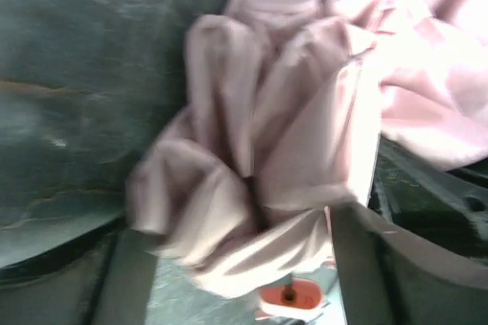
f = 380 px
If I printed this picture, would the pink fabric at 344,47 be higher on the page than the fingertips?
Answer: yes
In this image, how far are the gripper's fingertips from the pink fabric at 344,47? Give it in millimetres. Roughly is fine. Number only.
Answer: 69
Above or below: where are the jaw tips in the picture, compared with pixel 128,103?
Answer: below
